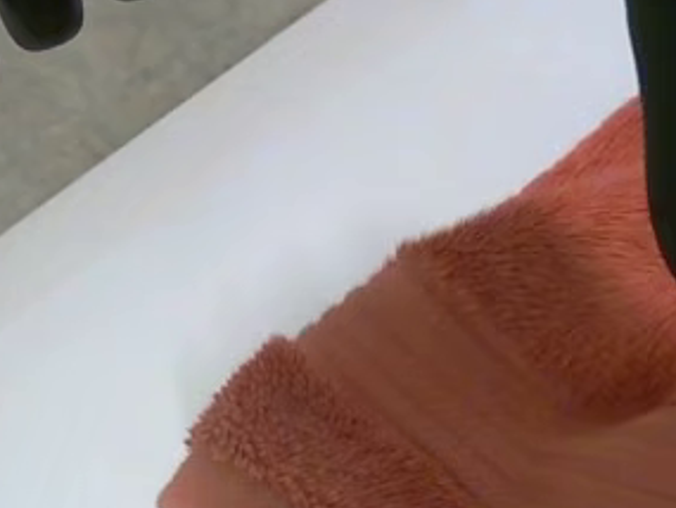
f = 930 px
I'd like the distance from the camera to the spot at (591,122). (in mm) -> Its depth is about 305 millimeters.
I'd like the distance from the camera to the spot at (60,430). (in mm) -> Its depth is about 342 millimeters.
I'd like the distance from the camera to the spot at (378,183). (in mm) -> Its depth is about 354 millimeters.
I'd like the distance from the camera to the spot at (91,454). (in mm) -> Its depth is about 315 millimeters.
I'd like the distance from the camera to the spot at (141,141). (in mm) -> Its depth is about 611 millimeters.
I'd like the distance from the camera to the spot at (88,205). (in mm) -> Its depth is about 556 millimeters.
